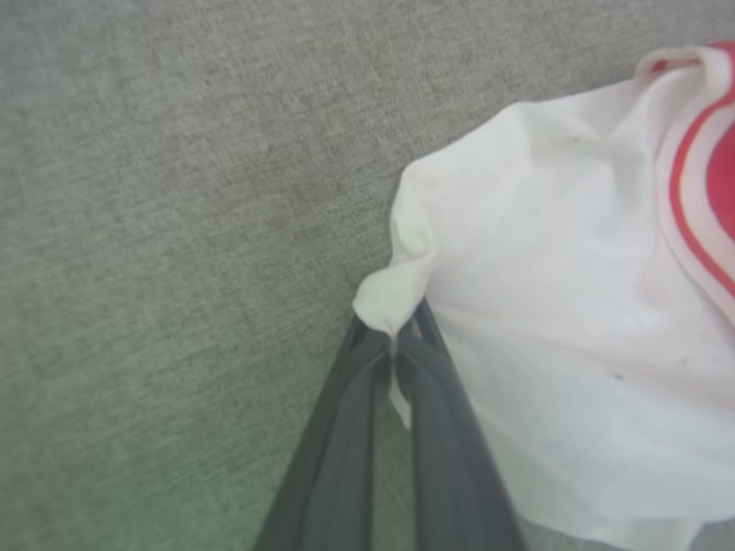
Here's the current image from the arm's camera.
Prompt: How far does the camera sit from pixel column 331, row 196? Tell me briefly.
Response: 9 cm from the camera.

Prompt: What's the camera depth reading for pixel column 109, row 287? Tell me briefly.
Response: About 9 cm.

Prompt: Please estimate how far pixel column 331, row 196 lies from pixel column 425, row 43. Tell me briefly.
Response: I get 5 cm.

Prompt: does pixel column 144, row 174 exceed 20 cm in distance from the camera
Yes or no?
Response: no

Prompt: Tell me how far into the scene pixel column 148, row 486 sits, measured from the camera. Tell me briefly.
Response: That's 9 cm.

